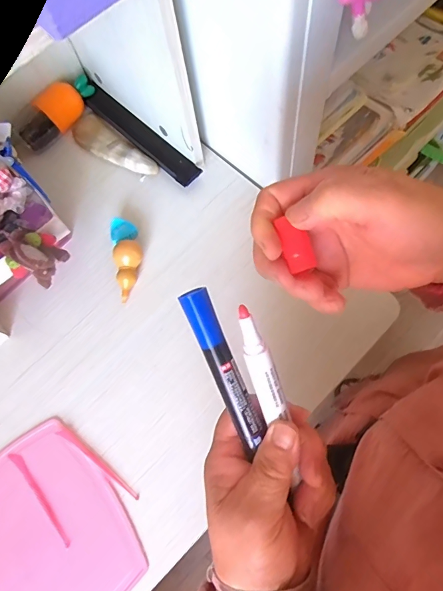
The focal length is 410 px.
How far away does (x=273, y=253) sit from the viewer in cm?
21.9

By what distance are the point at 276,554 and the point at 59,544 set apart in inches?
10.43

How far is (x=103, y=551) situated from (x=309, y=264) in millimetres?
331

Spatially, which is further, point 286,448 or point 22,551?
point 22,551

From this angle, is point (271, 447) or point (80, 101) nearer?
point (271, 447)

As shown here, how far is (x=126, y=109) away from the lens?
0.532 metres

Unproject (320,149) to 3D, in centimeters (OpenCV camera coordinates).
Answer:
(15.2, -22.4, 62.5)

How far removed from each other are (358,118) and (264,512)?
604 millimetres

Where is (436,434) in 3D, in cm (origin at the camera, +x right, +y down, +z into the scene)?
(12.9, 8.3, 24.4)

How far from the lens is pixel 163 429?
42.0 centimetres

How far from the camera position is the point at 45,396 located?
42.7cm

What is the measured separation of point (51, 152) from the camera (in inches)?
20.90

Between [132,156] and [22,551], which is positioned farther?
[132,156]

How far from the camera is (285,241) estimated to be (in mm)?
222

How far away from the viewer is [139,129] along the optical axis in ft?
1.712

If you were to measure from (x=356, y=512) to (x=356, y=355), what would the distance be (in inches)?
6.69

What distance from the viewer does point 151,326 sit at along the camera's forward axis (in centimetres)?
44.4

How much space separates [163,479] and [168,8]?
1.353ft

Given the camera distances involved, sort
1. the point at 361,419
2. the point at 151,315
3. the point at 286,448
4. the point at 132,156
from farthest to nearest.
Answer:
the point at 132,156
the point at 151,315
the point at 361,419
the point at 286,448

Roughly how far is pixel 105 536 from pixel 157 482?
6.4 cm

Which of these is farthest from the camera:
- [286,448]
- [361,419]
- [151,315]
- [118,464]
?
[151,315]

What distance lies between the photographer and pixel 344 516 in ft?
0.831

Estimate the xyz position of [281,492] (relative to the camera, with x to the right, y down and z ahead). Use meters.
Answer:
(0.031, 0.102, 0.211)
